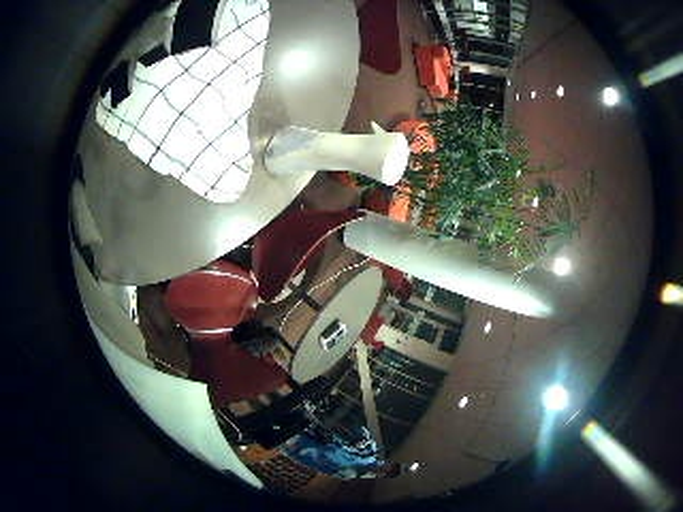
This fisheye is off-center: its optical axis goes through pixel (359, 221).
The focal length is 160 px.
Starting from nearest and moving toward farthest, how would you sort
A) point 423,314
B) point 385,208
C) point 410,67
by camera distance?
point 385,208
point 410,67
point 423,314

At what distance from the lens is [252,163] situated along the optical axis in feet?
0.90

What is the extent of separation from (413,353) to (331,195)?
4760 millimetres

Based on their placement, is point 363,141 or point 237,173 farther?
point 237,173

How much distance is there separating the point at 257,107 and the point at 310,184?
1211mm

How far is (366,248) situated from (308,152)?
1.64 metres

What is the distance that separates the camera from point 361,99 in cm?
170.5

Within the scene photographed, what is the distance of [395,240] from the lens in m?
1.58

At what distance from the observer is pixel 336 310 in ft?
2.43

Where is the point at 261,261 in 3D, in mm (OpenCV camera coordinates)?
(-356, 180, 507)

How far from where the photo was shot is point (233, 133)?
210 mm

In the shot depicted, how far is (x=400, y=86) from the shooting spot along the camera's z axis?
7.877 feet

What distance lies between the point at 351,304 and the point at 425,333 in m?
5.44

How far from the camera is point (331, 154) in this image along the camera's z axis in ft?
0.66

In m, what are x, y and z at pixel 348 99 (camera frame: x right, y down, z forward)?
(-0.036, -0.348, 0.437)

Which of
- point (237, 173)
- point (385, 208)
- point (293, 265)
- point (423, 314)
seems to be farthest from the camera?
point (423, 314)

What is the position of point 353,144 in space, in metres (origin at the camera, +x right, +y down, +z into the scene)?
(-0.009, -0.082, 0.188)

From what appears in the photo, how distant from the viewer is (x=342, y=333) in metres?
0.79

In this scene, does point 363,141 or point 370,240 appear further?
point 370,240

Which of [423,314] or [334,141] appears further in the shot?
[423,314]

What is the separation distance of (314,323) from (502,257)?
1528 mm

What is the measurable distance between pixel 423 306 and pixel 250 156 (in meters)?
5.97

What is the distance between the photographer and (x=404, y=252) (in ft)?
4.93
